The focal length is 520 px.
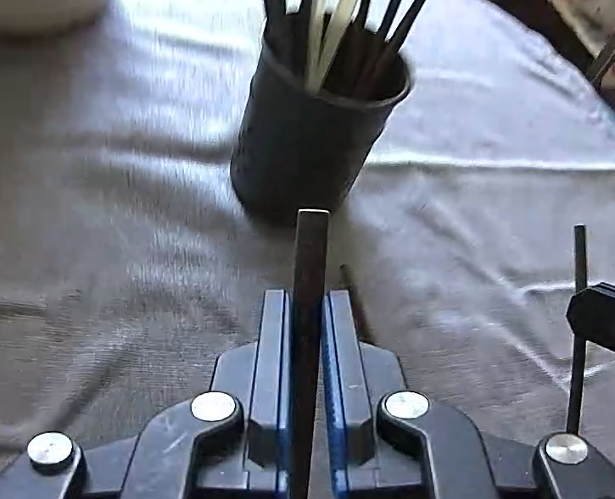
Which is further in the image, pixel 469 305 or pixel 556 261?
pixel 556 261

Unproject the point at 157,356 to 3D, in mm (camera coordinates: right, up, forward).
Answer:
(-72, -53, 242)

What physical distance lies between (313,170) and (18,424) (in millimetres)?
194

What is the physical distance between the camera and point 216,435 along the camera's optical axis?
80mm

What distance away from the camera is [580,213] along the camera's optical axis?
0.401 metres

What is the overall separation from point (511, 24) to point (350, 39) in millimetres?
414

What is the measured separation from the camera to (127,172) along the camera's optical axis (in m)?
0.293

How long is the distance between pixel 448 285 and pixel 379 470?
0.834ft

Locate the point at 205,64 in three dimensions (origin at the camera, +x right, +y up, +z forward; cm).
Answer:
(-7.6, 13.6, 36.3)

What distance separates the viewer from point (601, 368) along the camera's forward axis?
317 mm

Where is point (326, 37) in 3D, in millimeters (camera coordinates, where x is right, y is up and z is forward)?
(11, 117, 272)

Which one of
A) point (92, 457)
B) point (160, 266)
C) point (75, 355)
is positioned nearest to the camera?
point (92, 457)

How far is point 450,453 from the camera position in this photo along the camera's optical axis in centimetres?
7.4

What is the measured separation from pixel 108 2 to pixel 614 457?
499 millimetres

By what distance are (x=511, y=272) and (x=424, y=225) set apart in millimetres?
71

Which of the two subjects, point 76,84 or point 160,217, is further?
point 76,84

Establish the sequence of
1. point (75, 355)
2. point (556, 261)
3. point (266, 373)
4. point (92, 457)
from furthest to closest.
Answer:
point (556, 261) > point (75, 355) > point (266, 373) > point (92, 457)

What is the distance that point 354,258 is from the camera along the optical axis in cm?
30.9

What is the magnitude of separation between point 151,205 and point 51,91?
0.117 m

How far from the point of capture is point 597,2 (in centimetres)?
97.5

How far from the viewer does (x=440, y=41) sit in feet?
1.599

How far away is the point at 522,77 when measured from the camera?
499 millimetres
